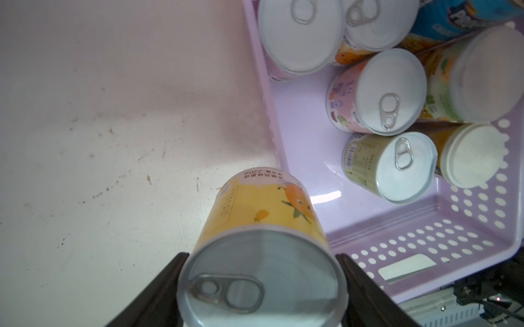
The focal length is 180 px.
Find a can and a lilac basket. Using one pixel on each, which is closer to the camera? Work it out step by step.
Can: at (375, 97), depth ~ 17.8 cm
Lilac basket: at (461, 227), depth ~ 25.4 cm
Comparison: 17.8 < 25.4
Closer: can
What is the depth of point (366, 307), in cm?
6.7
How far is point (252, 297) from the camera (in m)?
0.081
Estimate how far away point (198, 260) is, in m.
0.080
